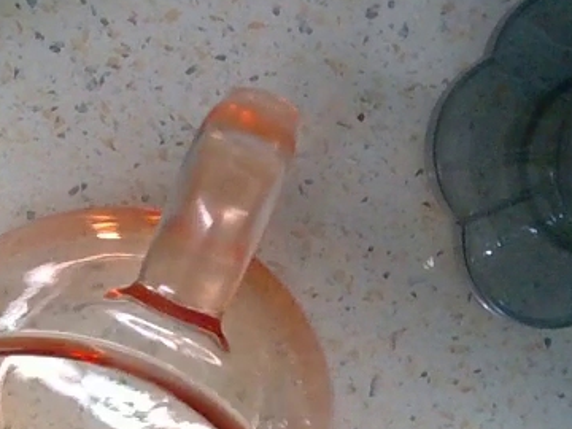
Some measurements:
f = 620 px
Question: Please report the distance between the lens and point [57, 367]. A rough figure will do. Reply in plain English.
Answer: The camera sees point [57, 367] at a depth of 156 millimeters.

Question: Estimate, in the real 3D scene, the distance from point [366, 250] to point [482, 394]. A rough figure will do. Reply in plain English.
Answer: Going straight from point [366, 250] to point [482, 394] covers 55 millimeters.

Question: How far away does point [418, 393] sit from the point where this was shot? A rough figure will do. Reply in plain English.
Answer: The distance from the camera to point [418, 393] comes out to 174 millimeters.

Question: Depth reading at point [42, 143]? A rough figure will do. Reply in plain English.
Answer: Along the camera's viewing axis, point [42, 143] is 157 millimeters out.

